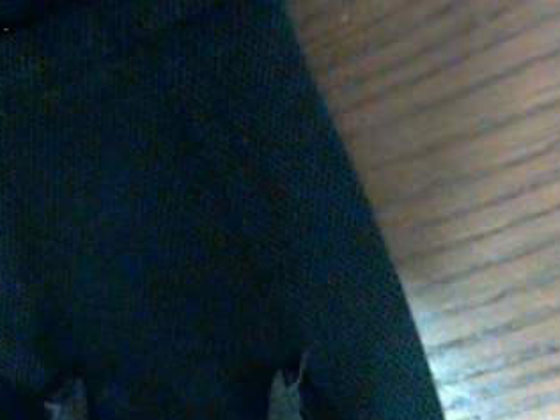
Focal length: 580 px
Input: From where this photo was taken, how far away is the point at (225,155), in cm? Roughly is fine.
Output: 8 centimetres
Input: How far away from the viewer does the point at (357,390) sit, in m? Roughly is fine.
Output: 0.09 metres
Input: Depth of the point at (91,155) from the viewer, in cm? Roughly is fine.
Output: 8 centimetres
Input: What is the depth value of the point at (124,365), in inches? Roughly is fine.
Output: 3 inches
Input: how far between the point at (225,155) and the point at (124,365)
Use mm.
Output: 37 millimetres
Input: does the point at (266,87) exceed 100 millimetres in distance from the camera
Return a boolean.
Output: False
